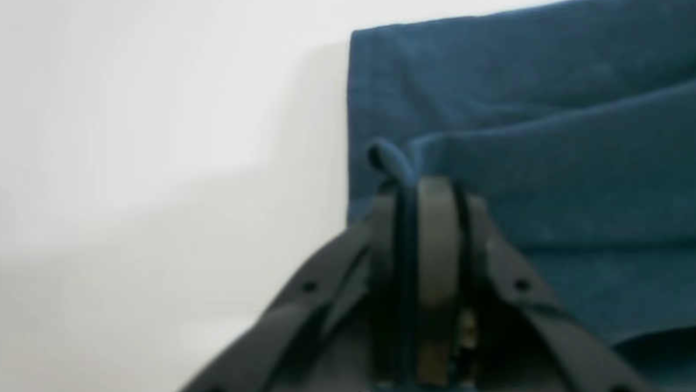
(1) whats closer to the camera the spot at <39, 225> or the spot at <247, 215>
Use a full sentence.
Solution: Of the two, the spot at <39, 225> and the spot at <247, 215>, the one nearest the camera is the spot at <247, 215>.
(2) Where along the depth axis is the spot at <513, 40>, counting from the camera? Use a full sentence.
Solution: The distance from the camera to the spot at <513, 40> is 152 mm.
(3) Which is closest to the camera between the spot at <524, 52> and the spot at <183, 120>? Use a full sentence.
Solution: Checking the spot at <524, 52> against the spot at <183, 120>, the one with less depth is the spot at <524, 52>.
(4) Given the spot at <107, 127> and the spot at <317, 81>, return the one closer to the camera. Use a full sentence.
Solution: Of the spot at <107, 127> and the spot at <317, 81>, the camera is closer to the spot at <317, 81>.
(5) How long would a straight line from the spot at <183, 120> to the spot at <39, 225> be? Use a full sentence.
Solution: In the real scene, the spot at <183, 120> and the spot at <39, 225> are separated by 102 mm, point to point.
